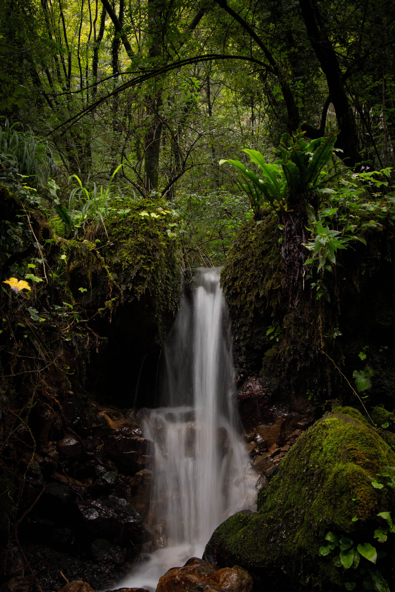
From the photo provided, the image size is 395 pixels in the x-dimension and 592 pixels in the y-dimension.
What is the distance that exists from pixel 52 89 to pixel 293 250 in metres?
5.85

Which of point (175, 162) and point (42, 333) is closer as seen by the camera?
point (42, 333)

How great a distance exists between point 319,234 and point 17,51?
5.11 m

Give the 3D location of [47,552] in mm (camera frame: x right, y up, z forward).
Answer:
(-1280, -2188, 2645)

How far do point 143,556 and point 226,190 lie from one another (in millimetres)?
6923

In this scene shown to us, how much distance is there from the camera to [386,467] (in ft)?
6.58

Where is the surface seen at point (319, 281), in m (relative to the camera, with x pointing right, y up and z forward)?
(1.19, 0.14, 3.03)

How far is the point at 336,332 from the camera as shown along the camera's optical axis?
9.98ft

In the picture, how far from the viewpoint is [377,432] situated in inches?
99.7

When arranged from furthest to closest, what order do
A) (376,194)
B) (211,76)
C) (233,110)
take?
1. (233,110)
2. (211,76)
3. (376,194)

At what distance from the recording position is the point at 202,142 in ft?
22.7

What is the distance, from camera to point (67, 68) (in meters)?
9.59

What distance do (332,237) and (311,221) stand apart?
0.47 m

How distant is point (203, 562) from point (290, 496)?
38.5 inches

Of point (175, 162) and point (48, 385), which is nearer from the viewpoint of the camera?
point (48, 385)

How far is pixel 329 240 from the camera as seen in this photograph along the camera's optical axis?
2713mm

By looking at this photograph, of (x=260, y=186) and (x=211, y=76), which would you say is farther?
(x=211, y=76)

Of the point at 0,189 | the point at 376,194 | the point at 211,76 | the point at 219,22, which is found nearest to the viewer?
the point at 0,189

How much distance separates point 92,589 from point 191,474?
164cm

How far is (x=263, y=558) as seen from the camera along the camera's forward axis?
2160 millimetres

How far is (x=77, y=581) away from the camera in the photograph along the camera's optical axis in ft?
7.71

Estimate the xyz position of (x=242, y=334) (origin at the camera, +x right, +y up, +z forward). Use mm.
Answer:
(597, -502, 4094)

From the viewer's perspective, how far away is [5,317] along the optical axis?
2.40 metres
